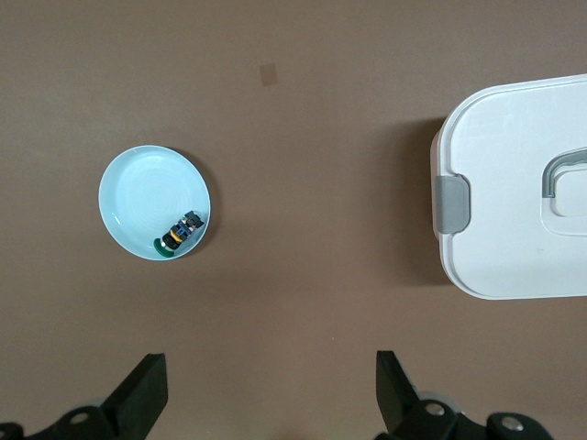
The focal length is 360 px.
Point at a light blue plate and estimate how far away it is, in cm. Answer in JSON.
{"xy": [151, 185], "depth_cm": 57.3}
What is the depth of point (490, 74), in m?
0.498
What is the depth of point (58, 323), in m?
0.642
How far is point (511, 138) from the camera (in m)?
0.369
